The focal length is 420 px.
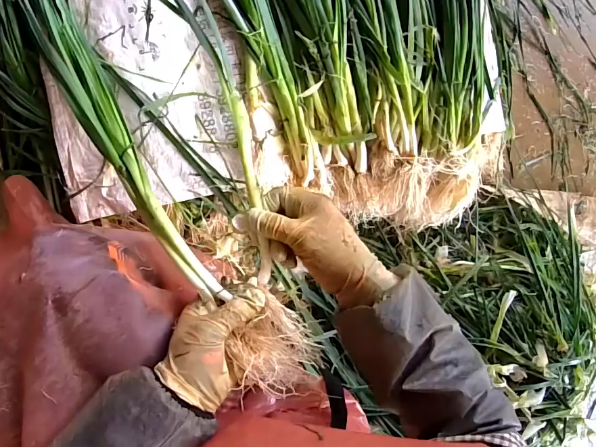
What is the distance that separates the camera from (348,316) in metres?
0.366

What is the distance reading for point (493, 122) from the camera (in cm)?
79.5

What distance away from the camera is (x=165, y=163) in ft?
1.802

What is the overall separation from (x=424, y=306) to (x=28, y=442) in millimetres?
395

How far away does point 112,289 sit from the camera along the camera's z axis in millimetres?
342

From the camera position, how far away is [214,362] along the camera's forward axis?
330 millimetres

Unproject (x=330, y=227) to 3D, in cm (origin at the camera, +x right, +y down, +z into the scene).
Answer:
(2.9, 0.3, 36.8)

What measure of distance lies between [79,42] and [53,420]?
0.468 m

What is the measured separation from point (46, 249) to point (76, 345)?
9.4cm

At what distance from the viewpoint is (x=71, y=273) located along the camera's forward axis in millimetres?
329

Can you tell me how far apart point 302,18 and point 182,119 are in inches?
9.29

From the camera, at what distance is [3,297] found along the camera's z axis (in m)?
0.312

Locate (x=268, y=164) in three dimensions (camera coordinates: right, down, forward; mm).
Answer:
(-39, -82, 576)

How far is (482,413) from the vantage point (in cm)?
32.9

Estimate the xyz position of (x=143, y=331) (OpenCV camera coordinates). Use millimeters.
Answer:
(-138, 100, 353)

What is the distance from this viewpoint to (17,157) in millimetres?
529

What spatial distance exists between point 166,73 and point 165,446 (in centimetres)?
47.1
